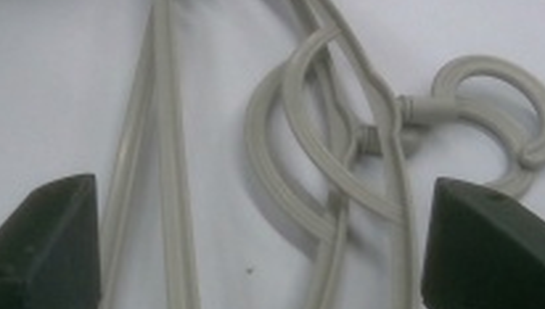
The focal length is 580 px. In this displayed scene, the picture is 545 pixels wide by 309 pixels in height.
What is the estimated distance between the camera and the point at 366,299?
22.7 cm

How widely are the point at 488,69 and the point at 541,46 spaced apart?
6.0 centimetres

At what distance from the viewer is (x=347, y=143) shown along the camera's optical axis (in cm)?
27.0

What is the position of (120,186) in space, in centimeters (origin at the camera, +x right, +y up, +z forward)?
(-6.7, -1.4, 24.8)

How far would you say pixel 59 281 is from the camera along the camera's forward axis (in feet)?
0.250

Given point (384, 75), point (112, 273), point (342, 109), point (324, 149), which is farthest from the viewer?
point (384, 75)

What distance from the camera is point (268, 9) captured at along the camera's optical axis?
13.55 inches

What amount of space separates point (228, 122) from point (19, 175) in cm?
10.1

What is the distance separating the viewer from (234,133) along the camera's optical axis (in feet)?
0.911

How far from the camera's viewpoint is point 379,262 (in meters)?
0.238

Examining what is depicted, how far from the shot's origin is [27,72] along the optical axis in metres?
0.292

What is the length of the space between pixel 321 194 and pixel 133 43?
13.8 centimetres

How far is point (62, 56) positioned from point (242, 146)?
0.376 feet

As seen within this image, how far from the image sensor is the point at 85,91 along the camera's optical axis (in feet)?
0.944

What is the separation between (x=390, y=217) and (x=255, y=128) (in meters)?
0.074

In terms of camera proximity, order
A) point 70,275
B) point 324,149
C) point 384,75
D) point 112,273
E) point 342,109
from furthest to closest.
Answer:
point 384,75 → point 342,109 → point 324,149 → point 112,273 → point 70,275

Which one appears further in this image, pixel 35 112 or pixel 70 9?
pixel 70 9

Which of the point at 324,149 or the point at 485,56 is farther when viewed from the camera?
the point at 485,56

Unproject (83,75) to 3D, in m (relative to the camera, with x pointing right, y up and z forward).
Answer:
(-0.100, 0.042, 0.295)

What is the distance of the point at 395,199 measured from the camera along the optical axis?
0.826 feet

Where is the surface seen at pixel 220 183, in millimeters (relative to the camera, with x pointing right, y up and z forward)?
(-24, -13, 257)

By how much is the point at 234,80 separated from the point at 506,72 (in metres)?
0.137
